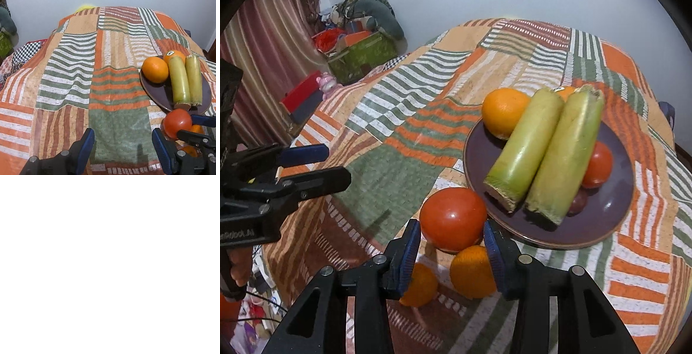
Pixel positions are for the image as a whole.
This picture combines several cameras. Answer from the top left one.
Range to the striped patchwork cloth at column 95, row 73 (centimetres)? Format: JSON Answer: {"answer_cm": 27.4}
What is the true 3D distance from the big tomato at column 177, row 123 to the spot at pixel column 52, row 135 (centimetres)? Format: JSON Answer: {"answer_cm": 20.4}
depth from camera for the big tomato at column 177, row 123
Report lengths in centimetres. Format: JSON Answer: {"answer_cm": 14.4}
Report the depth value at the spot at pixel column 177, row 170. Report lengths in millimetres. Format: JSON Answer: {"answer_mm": 51}
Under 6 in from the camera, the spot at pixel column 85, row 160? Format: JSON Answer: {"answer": true}
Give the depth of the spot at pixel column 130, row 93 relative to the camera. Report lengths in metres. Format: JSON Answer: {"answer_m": 0.230}
